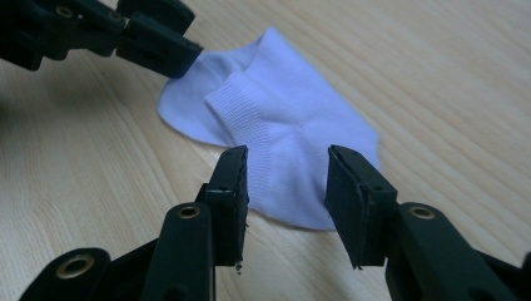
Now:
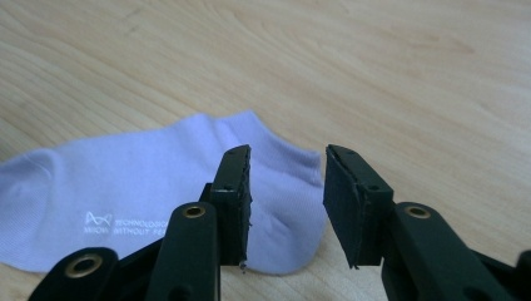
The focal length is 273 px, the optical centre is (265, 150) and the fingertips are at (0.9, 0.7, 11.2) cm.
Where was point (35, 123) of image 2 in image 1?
[210, 40]
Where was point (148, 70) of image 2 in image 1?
[320, 16]
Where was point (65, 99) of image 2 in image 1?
[239, 26]
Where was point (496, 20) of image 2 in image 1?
out of view
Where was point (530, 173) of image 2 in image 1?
out of view
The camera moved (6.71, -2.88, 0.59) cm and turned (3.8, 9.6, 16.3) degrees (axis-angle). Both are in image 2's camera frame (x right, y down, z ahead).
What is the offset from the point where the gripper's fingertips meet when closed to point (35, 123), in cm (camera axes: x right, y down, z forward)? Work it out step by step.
In image 1: (210, 40)
Lens distortion: small
Corrected for the turn = (210, 40) rotated by (-3.8, -9.6, -16.3) degrees = (135, 82)
Parallax in x = 135 - 35 = 100 px
Pixels from centre = 135 - 265 = -130 px
Depth = (focal length × move right - pixels from centre × move ahead) / parallax = (273 × 6.71 - (-130) × 0.59) / 100 = (1831.83 - (-76.7)) / 100 = 1908.53 / 100 = 19.1 cm
Right of the camera = (x - centre x) × depth / focal length = (35 - 265) × 19.1 / 273 = -16.1 cm
Down from the camera = (y - centre y) × depth / focal length = (123 - 150) × 19.1 / 273 = -1.9 cm
Offset = (right, down, depth) - fingertips = (-16.1, -1.9, 19.1) - (0.9, 0.7, 11.2) = (-17.0, -2.6, 7.9) cm
If I closed now, would that point be between the fingertips? no
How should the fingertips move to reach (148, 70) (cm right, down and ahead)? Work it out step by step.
In image 1: (320, 16)
Lens distortion: small
Corrected for the turn = (320, 16) rotated by (-3.8, -9.6, -16.3) degrees = (238, 35)
Parallax in x = 238 - 148 = 90 px
Pixels from centre = 238 - 265 = -27 px
Depth = (focal length × move right - pixels from centre × move ahead) / parallax = (273 × 6.71 - (-27) × 0.59) / 90 = (1831.83 - (-15.93)) / 90 = 1847.76 / 90 = 20.5 cm
Right of the camera = (x - centre x) × depth / focal length = (148 - 265) × 20.5 / 273 = -8.8 cm
Down from the camera = (y - centre y) × depth / focal length = (70 - 150) × 20.5 / 273 = -6.0 cm
Offset = (right, down, depth) - fingertips = (-8.8, -6.0, 20.5) - (0.9, 0.7, 11.2) = (-9.7, -6.7, 9.3) cm
If I closed now, would that point be between the fingertips? no
